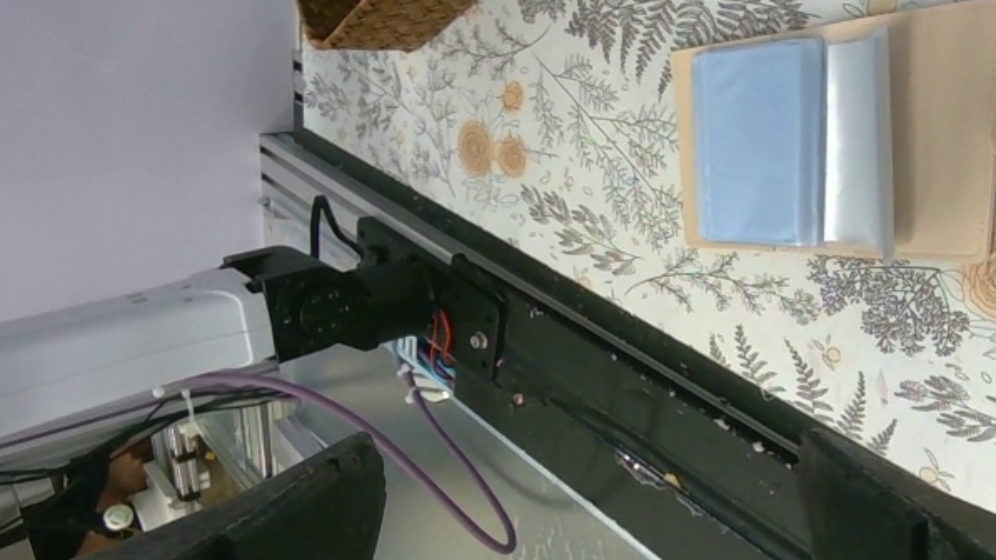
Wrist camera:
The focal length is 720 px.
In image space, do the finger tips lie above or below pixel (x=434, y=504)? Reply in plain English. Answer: The finger tips appear above pixel (x=434, y=504) in the image.
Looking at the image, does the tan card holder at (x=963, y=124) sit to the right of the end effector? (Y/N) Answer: Y
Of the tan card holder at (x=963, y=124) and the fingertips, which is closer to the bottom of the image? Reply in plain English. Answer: The fingertips are nearer the bottom of the image than the tan card holder at (x=963, y=124).
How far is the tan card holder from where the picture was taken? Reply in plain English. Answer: Measured from the camera, the tan card holder is 29.5 centimetres away.
